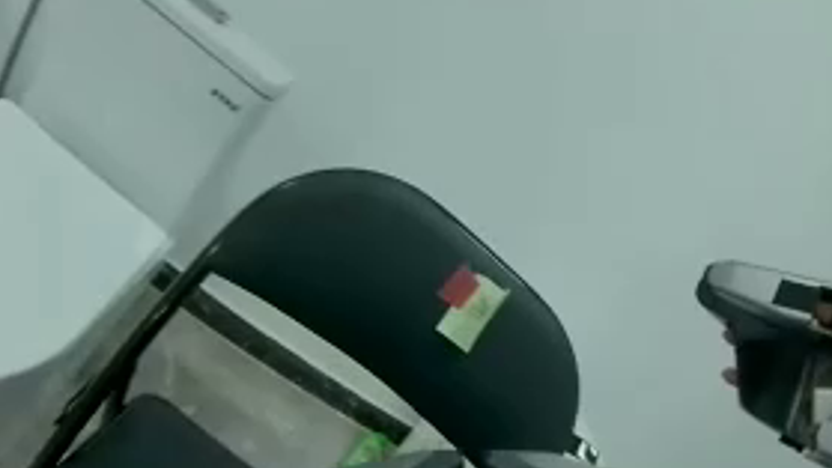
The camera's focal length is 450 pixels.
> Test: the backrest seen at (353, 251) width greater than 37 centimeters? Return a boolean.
false
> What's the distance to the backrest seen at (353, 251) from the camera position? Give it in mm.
Around 452 millimeters.
